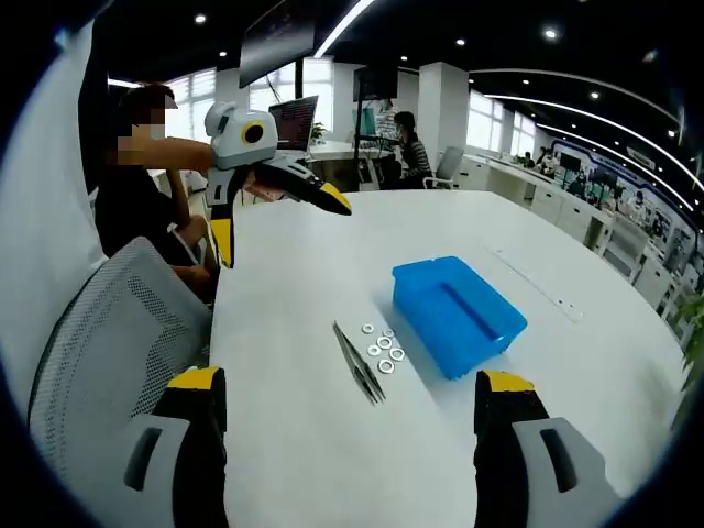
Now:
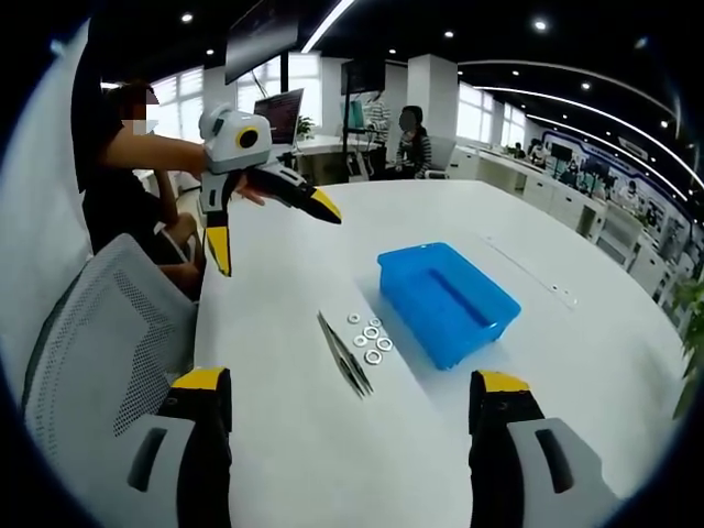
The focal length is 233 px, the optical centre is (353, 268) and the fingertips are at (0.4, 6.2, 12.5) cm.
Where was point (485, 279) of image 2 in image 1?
[495, 294]
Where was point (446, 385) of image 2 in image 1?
[454, 394]
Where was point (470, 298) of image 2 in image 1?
[479, 312]
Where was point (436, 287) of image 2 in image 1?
[447, 300]
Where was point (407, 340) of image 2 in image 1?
[419, 351]
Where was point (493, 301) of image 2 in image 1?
[501, 315]
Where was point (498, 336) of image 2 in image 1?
[505, 348]
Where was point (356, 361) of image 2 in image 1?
[370, 370]
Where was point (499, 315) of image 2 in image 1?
[507, 328]
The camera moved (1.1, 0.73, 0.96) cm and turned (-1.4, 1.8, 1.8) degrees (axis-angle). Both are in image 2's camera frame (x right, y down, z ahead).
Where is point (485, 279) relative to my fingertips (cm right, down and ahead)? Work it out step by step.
In image 1: (495, 294)
Lens distortion: too large to triangulate
Estimated depth ≈ 27.5 cm
Right of the camera ≈ 17.6 cm
Down from the camera ≈ 1.6 cm
Offset = (right, down, depth) - fingertips = (17.6, 1.6, 27.5) - (0.4, 6.2, 12.5) = (17.2, -4.6, 15.0) cm
Between the fingers? no
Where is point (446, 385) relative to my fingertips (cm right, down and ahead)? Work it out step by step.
In image 1: (454, 394)
Lens distortion: too large to triangulate
Estimated depth ≈ 20.8 cm
Right of the camera ≈ 9.7 cm
Down from the camera ≈ 12.3 cm
Offset = (right, down, depth) - fingertips = (9.7, 12.3, 20.8) - (0.4, 6.2, 12.5) = (9.3, 6.1, 8.3) cm
Between the fingers? no
